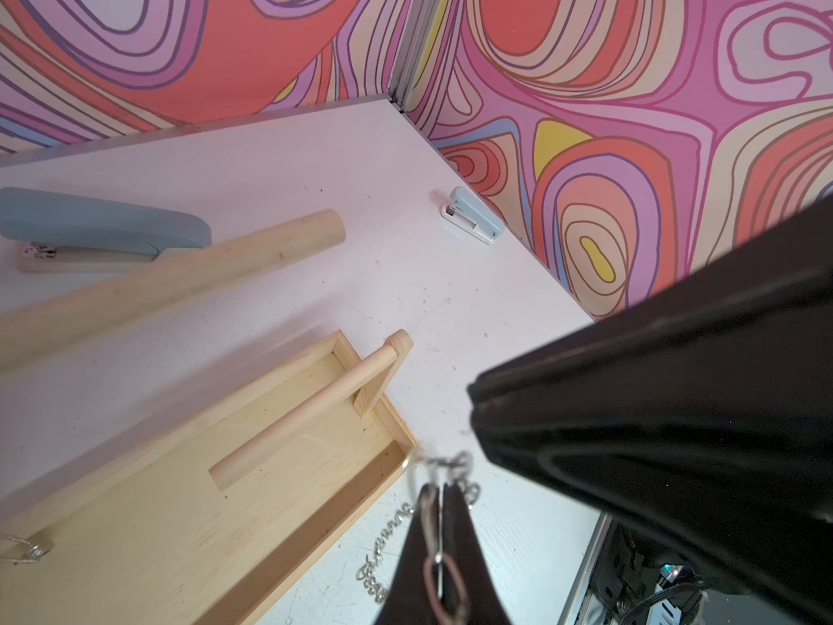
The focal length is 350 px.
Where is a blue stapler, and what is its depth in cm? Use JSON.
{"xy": [75, 235], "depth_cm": 31.0}
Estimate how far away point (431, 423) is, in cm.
41.1
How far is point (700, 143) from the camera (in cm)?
47.7
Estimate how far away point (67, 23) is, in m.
0.35
